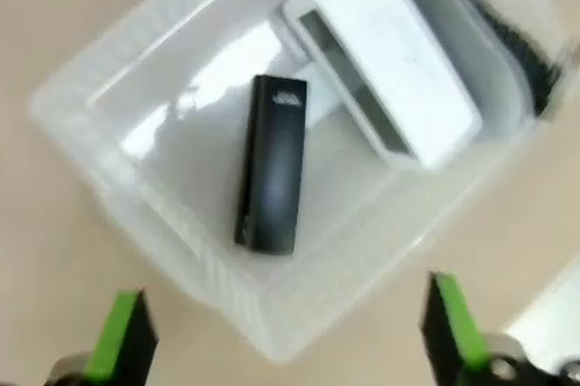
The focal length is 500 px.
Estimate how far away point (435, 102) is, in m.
0.286
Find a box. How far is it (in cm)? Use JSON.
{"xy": [385, 57], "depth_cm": 27.7}
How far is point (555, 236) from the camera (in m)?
0.405
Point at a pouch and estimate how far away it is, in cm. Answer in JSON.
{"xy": [495, 72], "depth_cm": 26.7}
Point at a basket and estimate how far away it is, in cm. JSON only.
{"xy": [103, 118], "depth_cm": 33.0}
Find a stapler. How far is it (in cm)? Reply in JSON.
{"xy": [271, 164], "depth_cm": 30.8}
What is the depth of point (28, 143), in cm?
32.5
